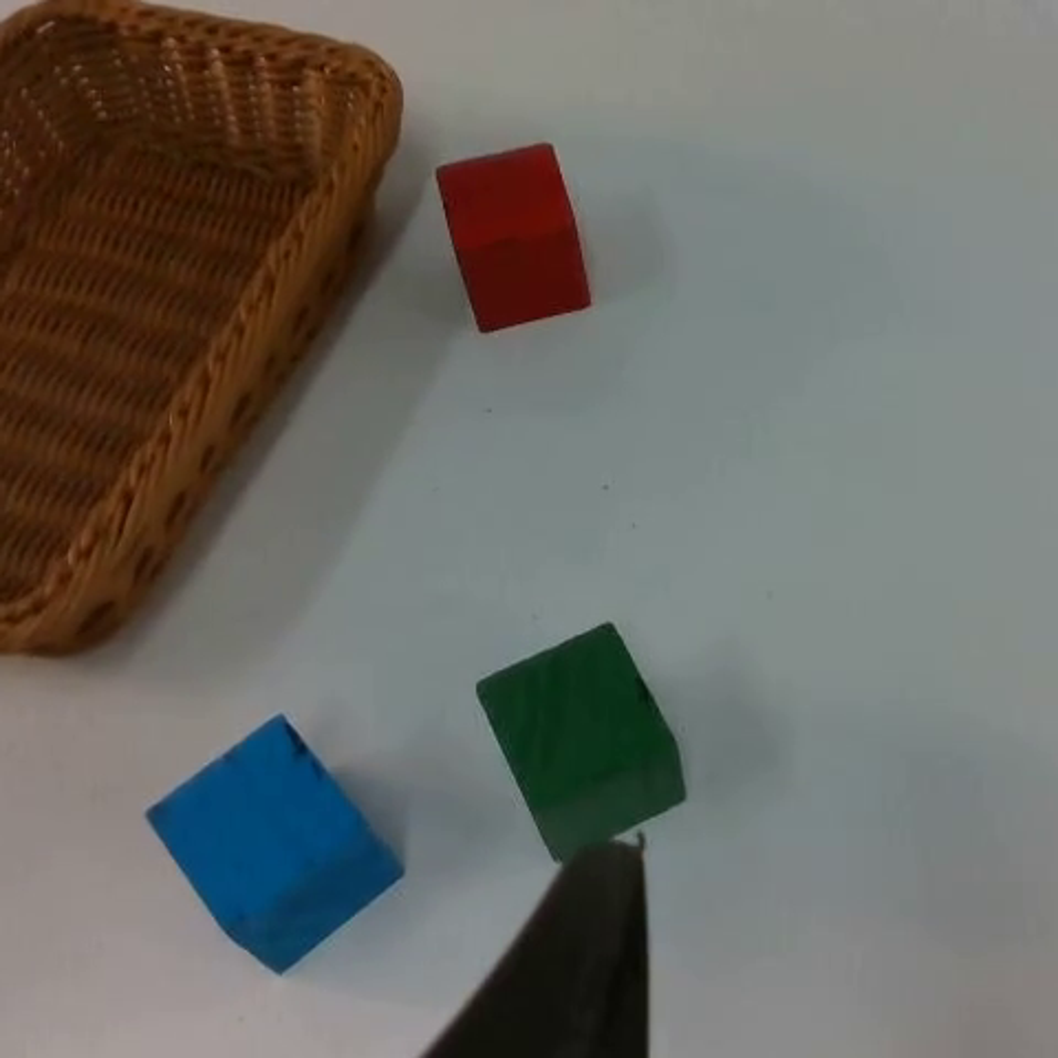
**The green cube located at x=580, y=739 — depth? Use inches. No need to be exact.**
16 inches.

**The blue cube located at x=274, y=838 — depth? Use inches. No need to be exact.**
16 inches.

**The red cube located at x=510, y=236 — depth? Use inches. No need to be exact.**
21 inches.

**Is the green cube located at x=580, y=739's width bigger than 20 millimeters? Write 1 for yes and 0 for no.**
1

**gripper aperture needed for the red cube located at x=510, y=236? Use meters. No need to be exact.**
0.05 meters.

